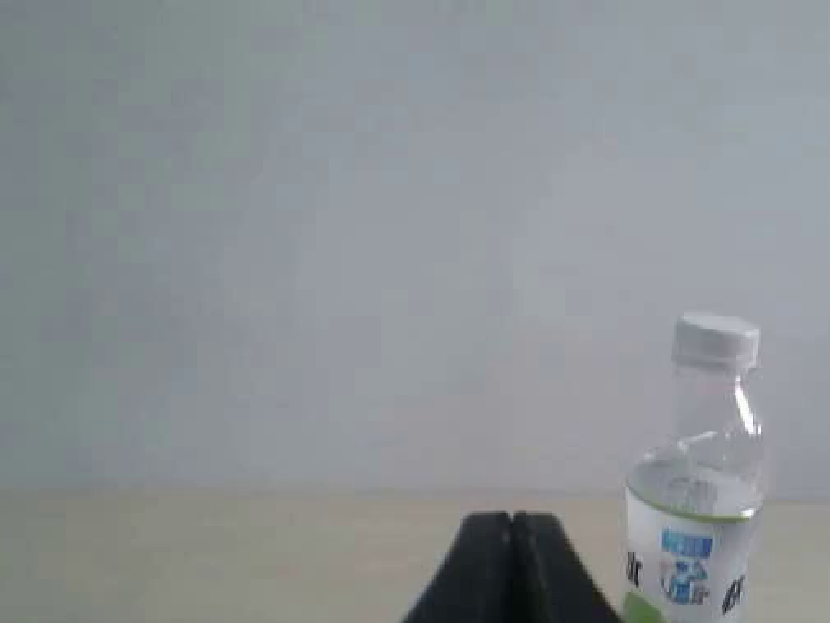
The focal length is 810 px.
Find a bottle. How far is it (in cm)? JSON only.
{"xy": [692, 566], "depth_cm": 38.3}
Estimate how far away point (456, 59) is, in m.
0.586
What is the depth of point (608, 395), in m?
0.675
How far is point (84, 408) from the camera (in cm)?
64.7
